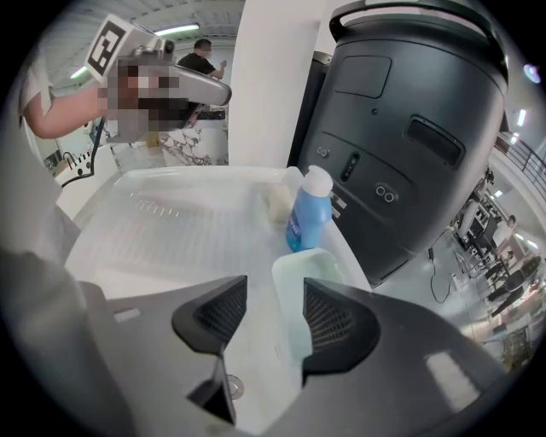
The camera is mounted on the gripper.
How wide is the blue bottle from the gripper's point of view?
Answer:
0.042 m
Give me the depth of the pale green dish.
Answer:
0.138 m
How far away does the blue bottle sit from the point where this was shot?
Answer:
0.131 m
